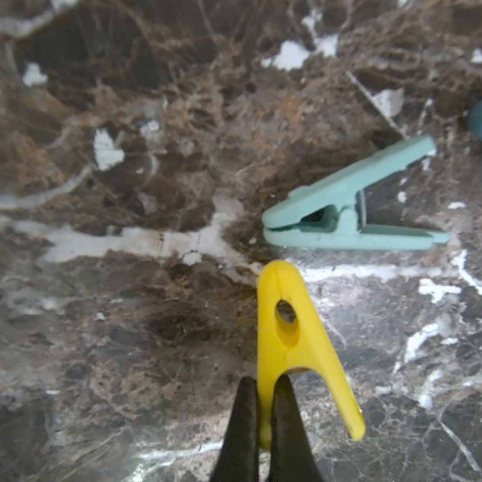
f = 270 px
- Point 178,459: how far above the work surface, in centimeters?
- 0.0 cm.
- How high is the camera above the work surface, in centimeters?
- 9.2 cm.
